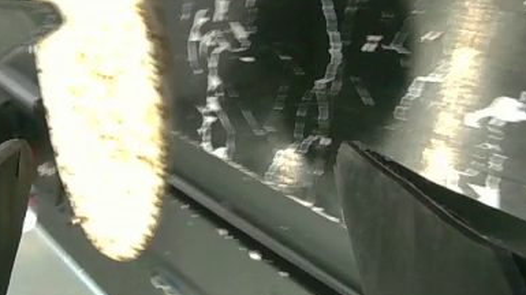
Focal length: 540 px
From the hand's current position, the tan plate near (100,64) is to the left.
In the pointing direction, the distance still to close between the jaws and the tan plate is 7.9 cm.
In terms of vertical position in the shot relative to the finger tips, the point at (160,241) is further down.
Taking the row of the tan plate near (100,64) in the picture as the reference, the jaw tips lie below it.
